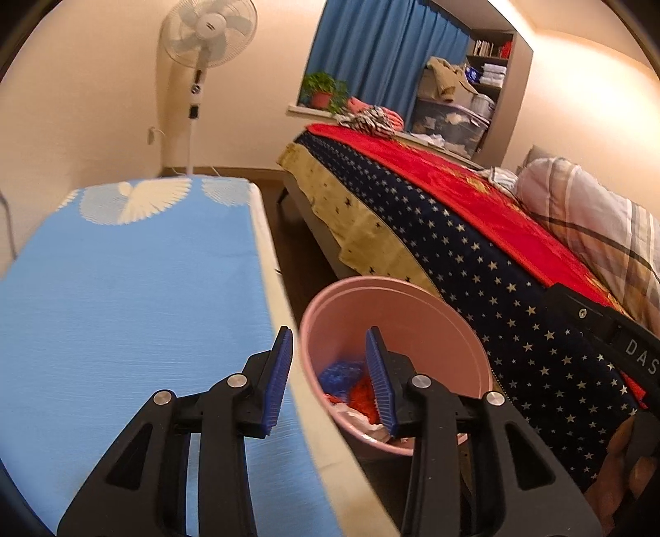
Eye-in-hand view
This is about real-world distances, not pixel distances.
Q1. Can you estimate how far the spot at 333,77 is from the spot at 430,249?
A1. 2106 mm.

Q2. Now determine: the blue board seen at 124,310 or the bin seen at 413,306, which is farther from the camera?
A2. The bin.

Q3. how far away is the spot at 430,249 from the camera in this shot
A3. 384 mm.

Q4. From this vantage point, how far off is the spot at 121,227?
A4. 306 mm.

